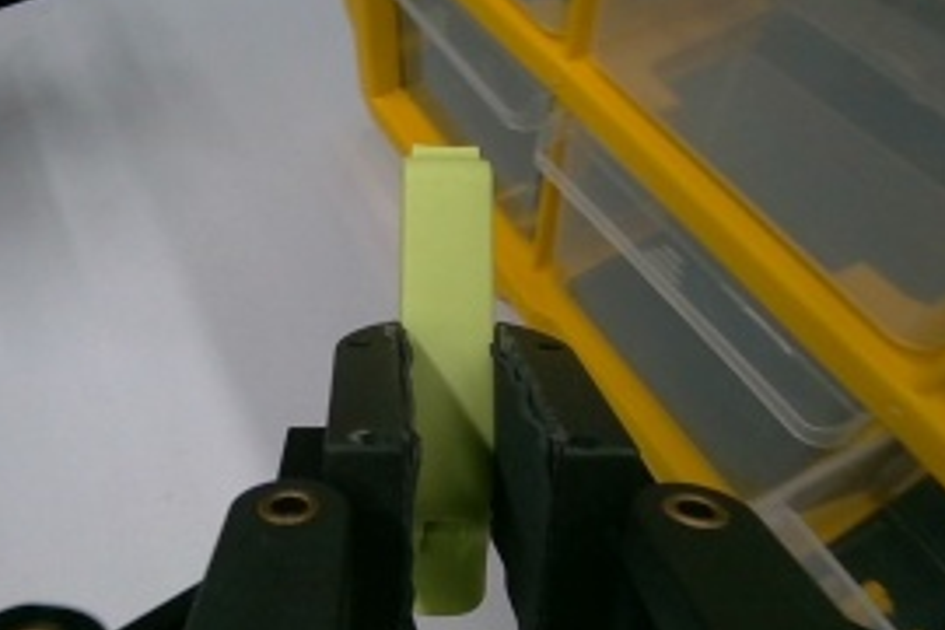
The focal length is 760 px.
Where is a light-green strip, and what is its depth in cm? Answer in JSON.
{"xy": [446, 173], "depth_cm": 9.1}
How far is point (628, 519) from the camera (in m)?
0.067
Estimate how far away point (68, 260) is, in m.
0.349
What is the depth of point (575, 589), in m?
0.071
